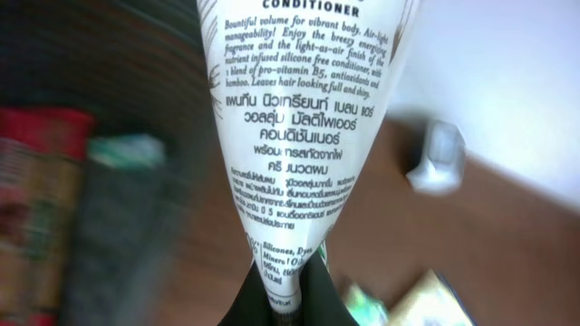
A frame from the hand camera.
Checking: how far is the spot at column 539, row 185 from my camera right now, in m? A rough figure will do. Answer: Looks like 0.76 metres.
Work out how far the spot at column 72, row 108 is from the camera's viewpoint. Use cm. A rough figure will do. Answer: 41 centimetres.
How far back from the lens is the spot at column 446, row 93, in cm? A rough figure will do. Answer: About 56 centimetres from the camera.
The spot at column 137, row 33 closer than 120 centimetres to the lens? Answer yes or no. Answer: Yes.
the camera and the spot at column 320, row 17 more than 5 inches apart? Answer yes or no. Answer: No.
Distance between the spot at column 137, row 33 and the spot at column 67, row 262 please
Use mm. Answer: Around 385 millimetres, point to point.
